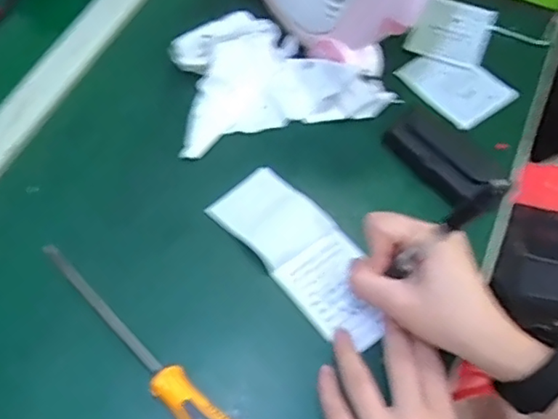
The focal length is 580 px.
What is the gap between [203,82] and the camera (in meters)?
0.527

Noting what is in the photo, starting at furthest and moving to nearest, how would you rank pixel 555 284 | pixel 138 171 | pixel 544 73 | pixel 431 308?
1. pixel 555 284
2. pixel 544 73
3. pixel 138 171
4. pixel 431 308

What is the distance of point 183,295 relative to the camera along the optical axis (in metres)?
0.443

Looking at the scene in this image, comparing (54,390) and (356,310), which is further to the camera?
(356,310)

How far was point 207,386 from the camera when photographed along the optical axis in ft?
1.346

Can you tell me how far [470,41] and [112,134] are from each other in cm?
34.9

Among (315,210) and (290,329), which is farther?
(315,210)

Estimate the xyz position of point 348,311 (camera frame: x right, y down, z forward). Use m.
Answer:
(0.050, 0.076, 0.437)

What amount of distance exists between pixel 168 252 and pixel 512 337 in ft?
0.827

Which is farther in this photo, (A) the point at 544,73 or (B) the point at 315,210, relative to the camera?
(A) the point at 544,73

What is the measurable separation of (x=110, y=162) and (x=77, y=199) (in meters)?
0.042

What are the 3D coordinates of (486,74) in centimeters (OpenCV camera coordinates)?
(18.6, -12.2, 55.1)

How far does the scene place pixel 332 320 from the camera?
434 mm

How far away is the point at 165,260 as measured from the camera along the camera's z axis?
0.457m

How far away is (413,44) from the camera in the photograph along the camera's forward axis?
1.847 ft

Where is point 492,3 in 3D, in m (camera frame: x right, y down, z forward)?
(0.205, -0.200, 0.591)

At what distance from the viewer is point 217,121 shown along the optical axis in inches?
20.40

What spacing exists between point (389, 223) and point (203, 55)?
24.7 cm

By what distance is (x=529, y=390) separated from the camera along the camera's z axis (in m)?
0.399

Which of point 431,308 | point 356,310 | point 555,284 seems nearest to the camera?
point 431,308

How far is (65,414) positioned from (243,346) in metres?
0.132

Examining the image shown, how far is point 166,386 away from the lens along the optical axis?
1.263 feet

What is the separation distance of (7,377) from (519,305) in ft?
1.820
